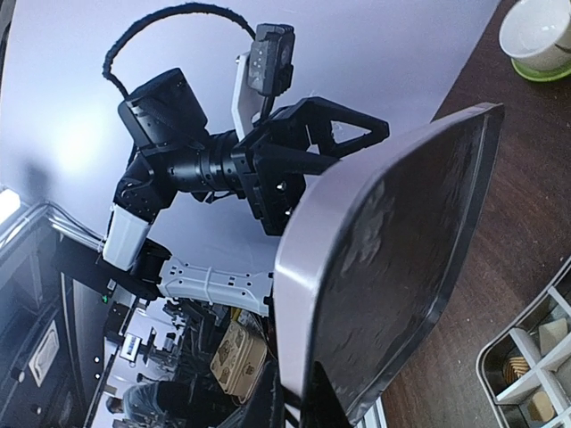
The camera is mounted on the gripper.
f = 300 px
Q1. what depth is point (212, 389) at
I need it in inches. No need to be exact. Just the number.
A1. 100

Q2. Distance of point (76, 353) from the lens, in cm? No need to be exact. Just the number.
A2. 351

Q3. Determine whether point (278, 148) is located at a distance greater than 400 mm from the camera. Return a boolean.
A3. False

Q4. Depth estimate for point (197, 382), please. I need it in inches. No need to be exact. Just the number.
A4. 102

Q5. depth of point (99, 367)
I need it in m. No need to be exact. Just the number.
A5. 3.51

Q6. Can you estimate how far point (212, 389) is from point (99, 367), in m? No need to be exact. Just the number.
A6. 2.40

